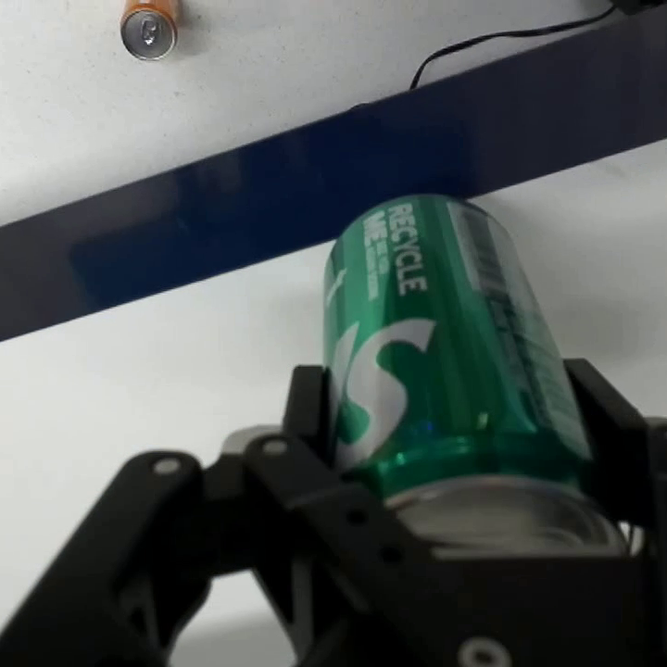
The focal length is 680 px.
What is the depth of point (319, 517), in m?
0.096
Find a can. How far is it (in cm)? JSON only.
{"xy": [459, 434], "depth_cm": 11.9}
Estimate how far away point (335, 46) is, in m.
0.817
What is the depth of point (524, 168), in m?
0.203
